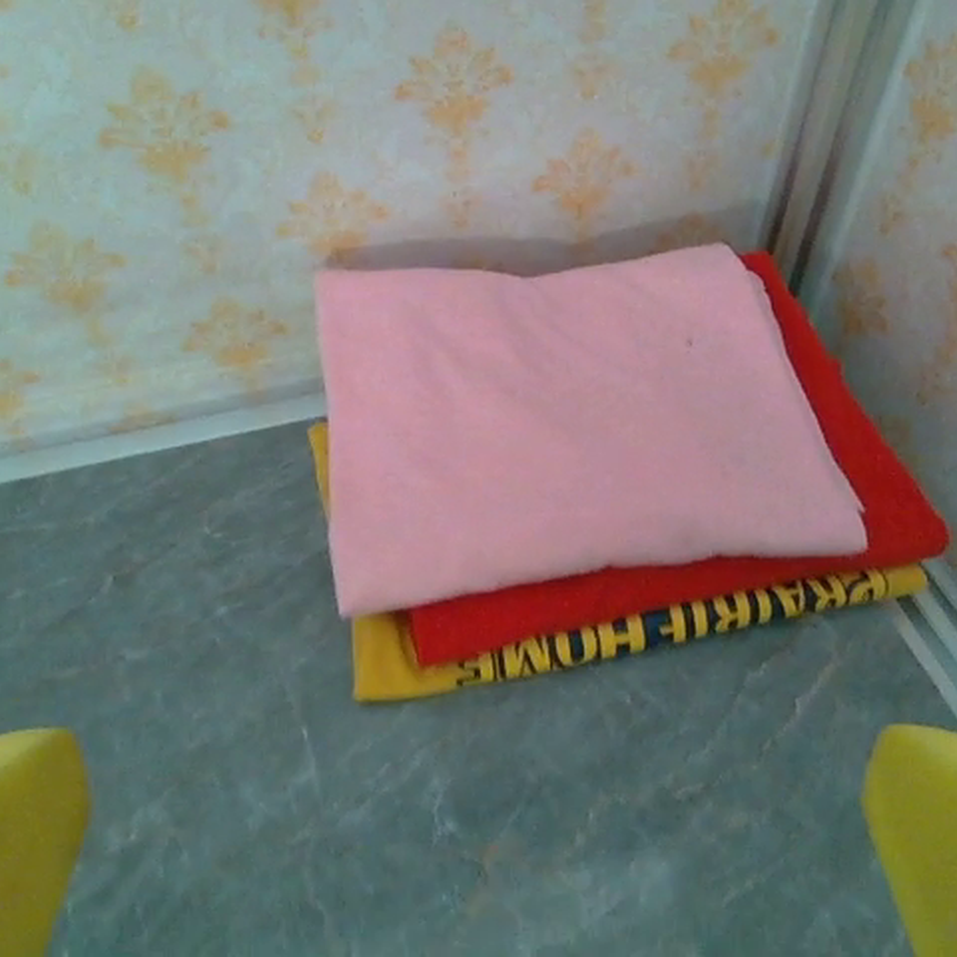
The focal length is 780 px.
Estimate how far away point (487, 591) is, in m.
0.337
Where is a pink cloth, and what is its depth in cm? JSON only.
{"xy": [579, 419], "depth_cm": 36.1}
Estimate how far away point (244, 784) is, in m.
0.324
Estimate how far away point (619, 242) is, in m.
0.477
